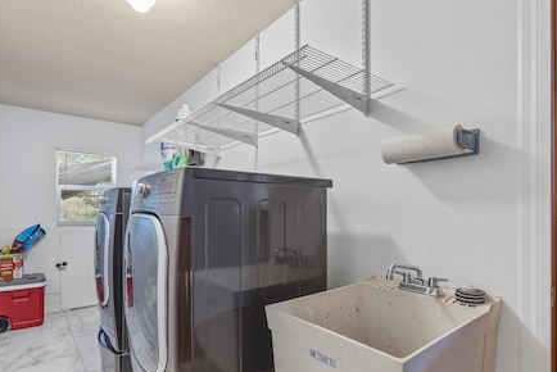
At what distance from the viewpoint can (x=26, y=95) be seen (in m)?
3.94

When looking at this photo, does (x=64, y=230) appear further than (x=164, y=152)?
Yes

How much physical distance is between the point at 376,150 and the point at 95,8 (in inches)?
78.0

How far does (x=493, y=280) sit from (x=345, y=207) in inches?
29.8

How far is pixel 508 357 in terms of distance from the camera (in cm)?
103

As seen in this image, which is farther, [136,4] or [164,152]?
[164,152]

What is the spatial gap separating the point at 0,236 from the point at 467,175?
5.12 meters

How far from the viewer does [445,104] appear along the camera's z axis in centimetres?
130

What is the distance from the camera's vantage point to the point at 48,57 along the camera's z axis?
9.76ft

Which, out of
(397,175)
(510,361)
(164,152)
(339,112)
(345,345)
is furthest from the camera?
(164,152)

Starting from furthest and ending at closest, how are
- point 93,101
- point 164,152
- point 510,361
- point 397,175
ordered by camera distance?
point 93,101 → point 164,152 → point 397,175 → point 510,361

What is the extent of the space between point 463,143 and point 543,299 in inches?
22.6

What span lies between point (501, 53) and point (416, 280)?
0.89 meters

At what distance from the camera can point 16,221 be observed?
4.30m

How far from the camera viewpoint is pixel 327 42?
190 centimetres

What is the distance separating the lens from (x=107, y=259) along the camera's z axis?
2.11 meters

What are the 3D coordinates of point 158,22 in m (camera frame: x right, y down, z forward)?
(-0.80, -1.09, 2.36)

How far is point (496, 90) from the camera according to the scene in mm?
1149

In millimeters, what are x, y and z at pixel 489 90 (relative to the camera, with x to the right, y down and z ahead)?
(772, -343, 1167)

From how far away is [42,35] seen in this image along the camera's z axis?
8.54 feet

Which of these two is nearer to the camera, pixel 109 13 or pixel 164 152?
pixel 109 13

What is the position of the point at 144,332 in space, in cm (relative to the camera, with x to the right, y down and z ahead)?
(-52, 58, 128)

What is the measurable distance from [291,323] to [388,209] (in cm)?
75
